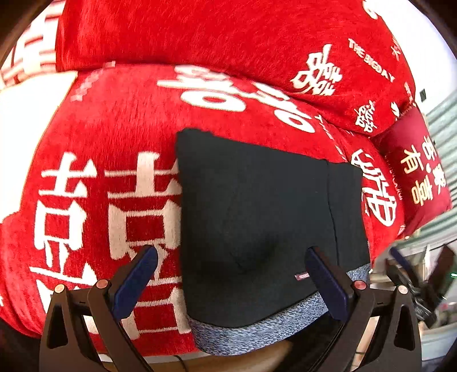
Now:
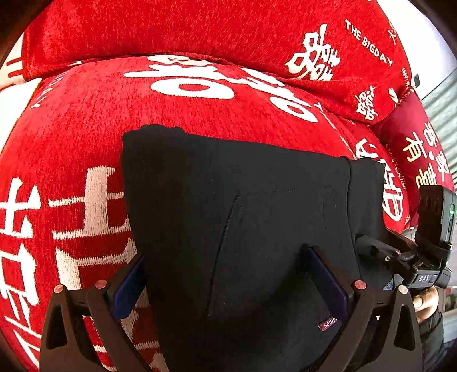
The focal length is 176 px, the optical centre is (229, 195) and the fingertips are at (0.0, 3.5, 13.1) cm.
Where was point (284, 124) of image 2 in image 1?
[283, 133]
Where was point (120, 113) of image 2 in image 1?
[159, 115]
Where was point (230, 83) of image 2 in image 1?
[242, 97]
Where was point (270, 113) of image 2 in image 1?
[272, 124]
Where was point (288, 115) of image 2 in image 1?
[288, 126]
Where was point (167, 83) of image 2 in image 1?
[193, 95]
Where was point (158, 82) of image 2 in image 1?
[186, 93]
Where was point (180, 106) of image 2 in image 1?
[204, 115]
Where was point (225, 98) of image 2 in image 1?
[238, 110]
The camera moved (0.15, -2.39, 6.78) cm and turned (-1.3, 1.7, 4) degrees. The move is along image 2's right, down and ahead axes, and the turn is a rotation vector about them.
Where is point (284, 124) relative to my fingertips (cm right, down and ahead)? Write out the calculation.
Match in image 1: (283, 133)
Lens distortion: small
Without the rotation = (283, 133) rotated by (1.3, -1.7, -4) degrees = (273, 126)
Shift in x = 273 − 284 = -11 px
Pixels from centre = 273 − 229 = 44 px
Depth = (focal length × move right − pixels from centre × move ahead) ÷ shift = (176 × 0.15 − 44 × 6.78) ÷ (-11) = (26.4 − 298.32) ÷ (-11) = -271.92 ÷ (-11) = 24.7 cm
Right of the camera ≈ 8.5 cm
Down from the camera ≈ -10.9 cm
Offset = (right, down, depth) − fingertips = (8.5, -10.9, 24.7) − (0.0, 3.5, 13.1) = (8.5, -14.4, 11.6) cm
Between the fingers? no
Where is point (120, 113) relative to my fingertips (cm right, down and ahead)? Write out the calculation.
Match in image 1: (159, 115)
Lens distortion: too large to triangulate
Depth by eye ≈ 14.6 cm
Right of the camera ≈ -11.7 cm
Down from the camera ≈ -8.7 cm
Offset = (right, down, depth) − fingertips = (-11.7, -8.7, 14.6) − (0.0, 3.5, 13.1) = (-11.7, -12.2, 1.5) cm
Between the fingers? no
